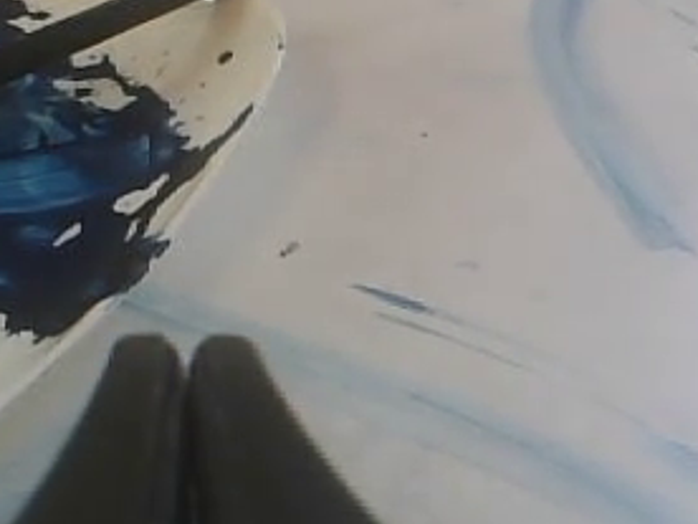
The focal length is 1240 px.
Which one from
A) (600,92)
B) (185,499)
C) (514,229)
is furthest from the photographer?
(600,92)

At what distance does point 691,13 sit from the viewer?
1.474 feet

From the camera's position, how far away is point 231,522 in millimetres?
88

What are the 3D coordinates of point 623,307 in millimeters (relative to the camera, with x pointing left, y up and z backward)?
(-70, -11, -346)

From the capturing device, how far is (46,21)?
16.70 inches

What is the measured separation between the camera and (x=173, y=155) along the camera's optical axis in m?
0.37

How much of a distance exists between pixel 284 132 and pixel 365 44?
57 mm

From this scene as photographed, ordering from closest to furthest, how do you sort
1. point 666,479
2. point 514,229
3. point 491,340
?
point 666,479, point 491,340, point 514,229

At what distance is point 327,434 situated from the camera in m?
0.31

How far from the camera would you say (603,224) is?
0.37 m

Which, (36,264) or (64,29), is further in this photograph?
(64,29)

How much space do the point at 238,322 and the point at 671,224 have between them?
0.416 ft

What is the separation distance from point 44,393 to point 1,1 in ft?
0.59

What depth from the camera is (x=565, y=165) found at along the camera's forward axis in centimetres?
38.6

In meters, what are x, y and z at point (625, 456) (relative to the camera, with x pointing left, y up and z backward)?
(-0.063, -0.044, -0.311)

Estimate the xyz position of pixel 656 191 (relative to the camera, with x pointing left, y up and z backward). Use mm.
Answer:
(-88, 22, -380)

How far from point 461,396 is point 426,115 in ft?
0.37

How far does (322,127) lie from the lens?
0.39 m

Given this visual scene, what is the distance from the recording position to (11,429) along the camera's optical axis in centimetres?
30.1

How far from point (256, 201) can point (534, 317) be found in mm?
84

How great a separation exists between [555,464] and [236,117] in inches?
5.28

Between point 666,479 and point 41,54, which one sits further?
point 41,54
